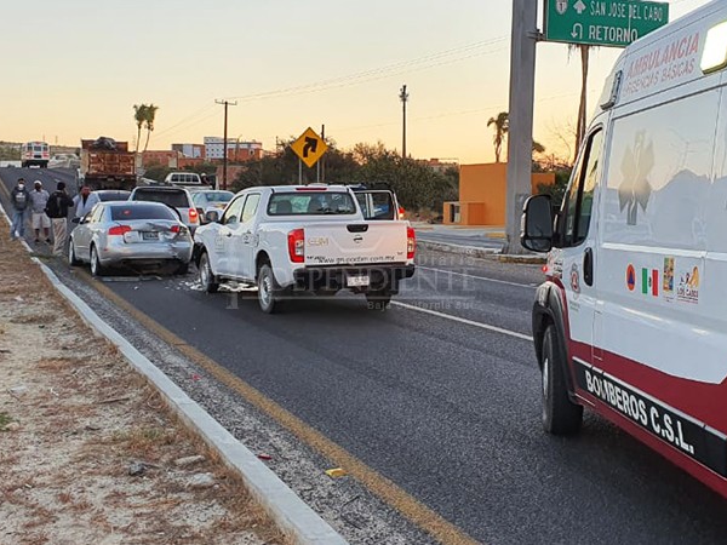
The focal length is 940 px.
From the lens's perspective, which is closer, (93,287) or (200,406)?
(200,406)

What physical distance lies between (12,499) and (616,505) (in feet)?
10.7

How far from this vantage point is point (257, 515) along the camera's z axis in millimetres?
4715

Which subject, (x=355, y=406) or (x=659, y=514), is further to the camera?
(x=355, y=406)

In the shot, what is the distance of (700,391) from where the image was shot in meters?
4.06

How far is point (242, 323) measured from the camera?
12.1 meters

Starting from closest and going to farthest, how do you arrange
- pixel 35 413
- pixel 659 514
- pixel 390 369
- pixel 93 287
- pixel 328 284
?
1. pixel 659 514
2. pixel 35 413
3. pixel 390 369
4. pixel 328 284
5. pixel 93 287

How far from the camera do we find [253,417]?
23.1 ft

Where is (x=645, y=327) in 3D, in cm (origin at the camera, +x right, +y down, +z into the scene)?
(138, 27, 466)

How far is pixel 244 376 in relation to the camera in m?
8.67

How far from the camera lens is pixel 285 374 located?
875 centimetres

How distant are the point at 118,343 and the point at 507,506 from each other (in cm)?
553

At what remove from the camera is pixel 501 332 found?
11270mm

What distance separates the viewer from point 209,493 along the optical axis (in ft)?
16.8

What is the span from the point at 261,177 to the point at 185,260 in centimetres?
5113

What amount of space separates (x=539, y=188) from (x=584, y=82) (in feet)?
15.7

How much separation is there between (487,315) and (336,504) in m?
8.00

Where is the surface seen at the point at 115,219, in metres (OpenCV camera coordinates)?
(-4.75, -1.01, 17.92)

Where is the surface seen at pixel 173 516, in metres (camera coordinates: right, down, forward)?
(-0.96, 1.24, 4.76)

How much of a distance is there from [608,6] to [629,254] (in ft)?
62.5

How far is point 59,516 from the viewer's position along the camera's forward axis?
477 cm

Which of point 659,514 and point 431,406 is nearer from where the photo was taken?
point 659,514

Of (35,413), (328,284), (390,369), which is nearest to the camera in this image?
(35,413)
